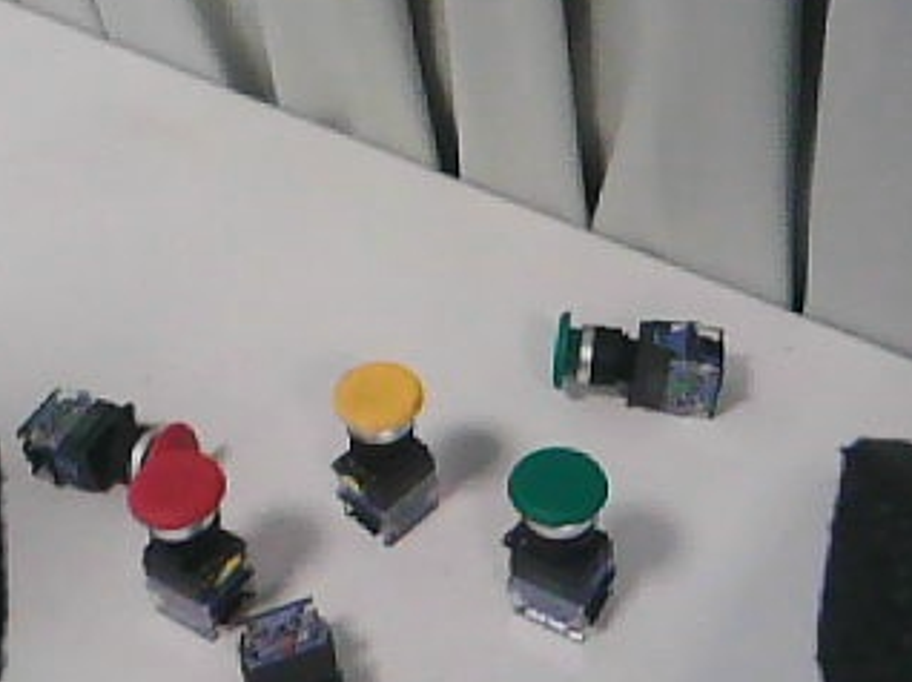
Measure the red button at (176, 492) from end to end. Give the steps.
Real span ≈ 3.5 cm
Endpoints: (150, 529), (202, 456)
Span in pixels = √((202 - 150)² + (529 - 456)²) = 90 px
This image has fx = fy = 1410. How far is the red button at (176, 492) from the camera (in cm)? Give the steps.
Distance = focal length · real span / span in pixels = 1410 · 3.5 / 90 = 54.8 cm
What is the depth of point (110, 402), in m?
0.653
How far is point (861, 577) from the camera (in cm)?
10.9
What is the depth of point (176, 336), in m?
0.733
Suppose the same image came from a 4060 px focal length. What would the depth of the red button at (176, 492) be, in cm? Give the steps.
Distance = focal length · real span / span in pixels = 4060 · 3.5 / 90 = 157.9 cm
